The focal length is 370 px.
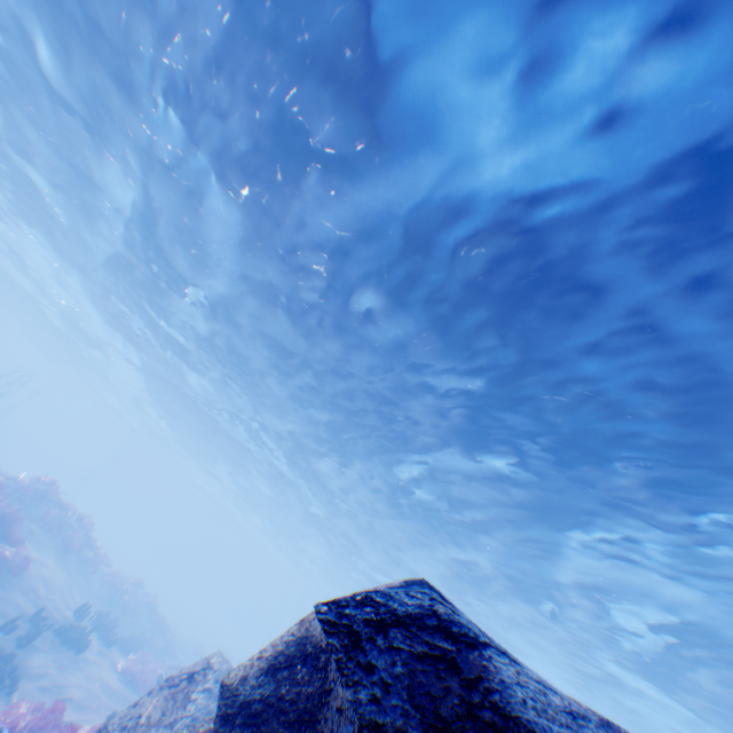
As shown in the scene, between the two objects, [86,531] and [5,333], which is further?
[5,333]

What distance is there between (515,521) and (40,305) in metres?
45.8

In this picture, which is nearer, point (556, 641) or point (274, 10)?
point (274, 10)

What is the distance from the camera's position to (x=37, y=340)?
170ft

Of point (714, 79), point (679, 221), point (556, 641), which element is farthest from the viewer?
point (556, 641)

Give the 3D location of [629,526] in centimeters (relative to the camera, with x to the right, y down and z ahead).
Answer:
(886, 539, 1236)

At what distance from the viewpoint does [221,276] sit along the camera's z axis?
15.6 metres

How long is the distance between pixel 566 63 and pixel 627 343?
5699mm

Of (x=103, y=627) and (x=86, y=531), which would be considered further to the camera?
(x=86, y=531)

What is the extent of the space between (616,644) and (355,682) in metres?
24.6

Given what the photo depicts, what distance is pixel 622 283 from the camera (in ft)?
25.0

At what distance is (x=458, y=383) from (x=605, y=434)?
4.34 meters

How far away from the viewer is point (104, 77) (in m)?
11.6

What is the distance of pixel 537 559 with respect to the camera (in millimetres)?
17141

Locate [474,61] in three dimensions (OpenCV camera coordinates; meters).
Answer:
(1.93, -5.45, 6.54)

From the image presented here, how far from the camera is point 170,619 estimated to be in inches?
1275

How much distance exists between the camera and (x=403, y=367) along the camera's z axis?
13133 millimetres

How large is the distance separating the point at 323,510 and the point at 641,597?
22118 mm

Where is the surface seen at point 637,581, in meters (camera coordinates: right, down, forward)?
(10.46, 8.29, 14.15)

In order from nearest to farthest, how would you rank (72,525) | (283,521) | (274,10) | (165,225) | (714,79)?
(714,79) < (274,10) < (165,225) < (72,525) < (283,521)

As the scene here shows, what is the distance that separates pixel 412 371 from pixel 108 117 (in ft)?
45.3

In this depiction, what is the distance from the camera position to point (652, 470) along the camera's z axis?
10344 mm

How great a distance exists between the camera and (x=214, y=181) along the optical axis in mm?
12023
